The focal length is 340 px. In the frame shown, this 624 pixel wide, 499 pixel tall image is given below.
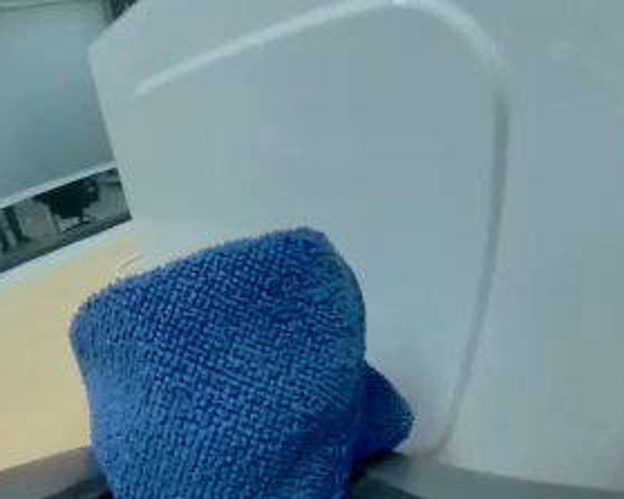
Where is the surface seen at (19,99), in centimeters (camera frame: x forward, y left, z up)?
(154.5, 179.5, 101.4)

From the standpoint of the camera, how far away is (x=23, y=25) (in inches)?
57.20

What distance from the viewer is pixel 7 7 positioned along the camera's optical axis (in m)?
1.333

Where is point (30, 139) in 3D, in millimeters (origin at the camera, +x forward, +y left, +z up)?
(1658, 1777, 760)

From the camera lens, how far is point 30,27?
1.492 meters

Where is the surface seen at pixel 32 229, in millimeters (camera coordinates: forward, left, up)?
(1794, 1874, 165)

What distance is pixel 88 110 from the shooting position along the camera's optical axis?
6.401 ft

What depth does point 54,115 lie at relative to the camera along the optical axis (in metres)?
1.764

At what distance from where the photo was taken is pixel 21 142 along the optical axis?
5.276 ft

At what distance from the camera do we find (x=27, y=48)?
1.516 metres

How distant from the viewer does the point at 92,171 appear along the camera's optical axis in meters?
2.064

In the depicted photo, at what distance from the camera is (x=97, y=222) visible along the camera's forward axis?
2.153 metres
